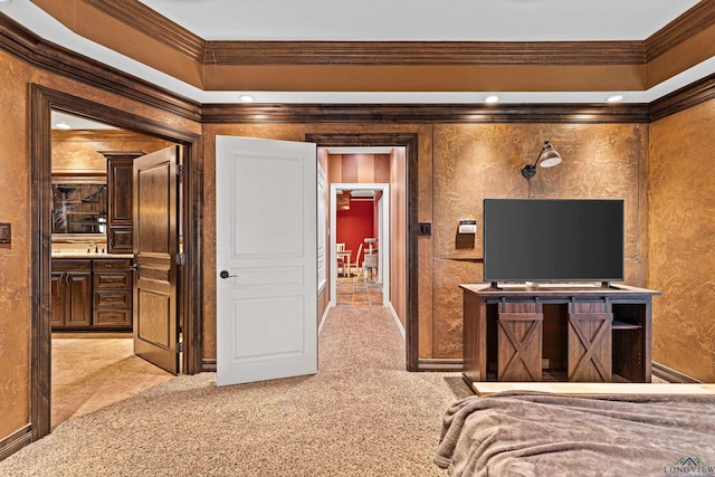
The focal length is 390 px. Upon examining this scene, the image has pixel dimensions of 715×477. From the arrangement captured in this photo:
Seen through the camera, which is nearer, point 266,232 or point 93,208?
point 266,232

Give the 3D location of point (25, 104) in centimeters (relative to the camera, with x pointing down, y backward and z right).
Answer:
(-81, -234, -201)

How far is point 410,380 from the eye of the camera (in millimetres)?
3336

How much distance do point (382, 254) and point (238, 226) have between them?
15.8 ft

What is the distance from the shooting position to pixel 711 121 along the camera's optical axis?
295 cm

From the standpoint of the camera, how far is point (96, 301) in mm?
4816

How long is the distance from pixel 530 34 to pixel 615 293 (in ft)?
7.01

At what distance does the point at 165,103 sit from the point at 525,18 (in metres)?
2.90

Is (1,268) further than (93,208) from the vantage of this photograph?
No

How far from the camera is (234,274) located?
10.6 feet

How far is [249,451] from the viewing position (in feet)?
7.35

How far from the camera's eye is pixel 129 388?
3207 millimetres

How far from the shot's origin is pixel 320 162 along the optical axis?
17.1ft

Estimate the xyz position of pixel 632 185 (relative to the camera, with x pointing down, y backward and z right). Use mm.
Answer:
(-479, -3541, 2514)

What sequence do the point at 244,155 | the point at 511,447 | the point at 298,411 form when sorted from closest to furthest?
1. the point at 511,447
2. the point at 298,411
3. the point at 244,155

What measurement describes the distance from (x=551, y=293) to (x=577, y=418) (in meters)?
1.73

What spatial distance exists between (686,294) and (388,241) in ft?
14.6

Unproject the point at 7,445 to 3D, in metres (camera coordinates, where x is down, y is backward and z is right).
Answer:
(1.19, -2.23, -2.02)

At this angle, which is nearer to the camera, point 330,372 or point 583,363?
point 583,363

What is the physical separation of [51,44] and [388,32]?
231 cm

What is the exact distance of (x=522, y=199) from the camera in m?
3.29

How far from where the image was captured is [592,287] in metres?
3.13

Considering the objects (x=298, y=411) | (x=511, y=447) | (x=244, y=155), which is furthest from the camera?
(x=244, y=155)
